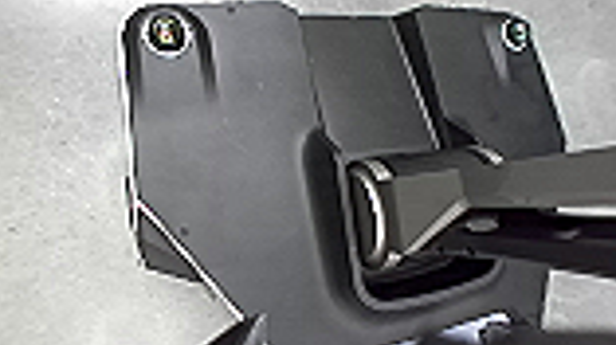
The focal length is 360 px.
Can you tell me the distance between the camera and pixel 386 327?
1.371ft

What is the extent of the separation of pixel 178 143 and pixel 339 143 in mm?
211

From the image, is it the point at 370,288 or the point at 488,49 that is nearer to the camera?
the point at 370,288

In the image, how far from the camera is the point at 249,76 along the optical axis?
451 mm

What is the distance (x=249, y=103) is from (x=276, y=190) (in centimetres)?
11.4

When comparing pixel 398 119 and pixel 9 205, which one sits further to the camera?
pixel 9 205

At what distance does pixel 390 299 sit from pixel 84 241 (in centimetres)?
56.2

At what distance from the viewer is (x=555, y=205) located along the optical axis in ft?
0.757

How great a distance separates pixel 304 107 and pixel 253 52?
97 millimetres

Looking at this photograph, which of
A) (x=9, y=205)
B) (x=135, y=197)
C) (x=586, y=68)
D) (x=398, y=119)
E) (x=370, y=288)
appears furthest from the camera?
(x=586, y=68)

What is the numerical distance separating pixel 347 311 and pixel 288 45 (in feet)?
1.132

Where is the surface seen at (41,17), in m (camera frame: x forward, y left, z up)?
(0.662, 0.491, 0.286)

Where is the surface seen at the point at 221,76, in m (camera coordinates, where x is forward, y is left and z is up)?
(0.441, 0.106, 0.119)

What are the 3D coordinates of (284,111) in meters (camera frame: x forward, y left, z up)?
(0.450, 0.030, 0.077)

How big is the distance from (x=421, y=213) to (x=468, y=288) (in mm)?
172

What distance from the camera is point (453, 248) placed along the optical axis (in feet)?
1.060

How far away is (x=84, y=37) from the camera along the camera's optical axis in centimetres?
67.9

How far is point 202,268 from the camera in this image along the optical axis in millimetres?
385

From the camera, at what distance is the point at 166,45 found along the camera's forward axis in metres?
0.420

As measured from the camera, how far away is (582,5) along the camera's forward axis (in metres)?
1.047

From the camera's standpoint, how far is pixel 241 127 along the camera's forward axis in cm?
43.2

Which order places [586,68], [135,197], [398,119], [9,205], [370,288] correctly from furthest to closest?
[586,68]
[9,205]
[398,119]
[370,288]
[135,197]

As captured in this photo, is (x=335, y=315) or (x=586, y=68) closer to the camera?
(x=335, y=315)
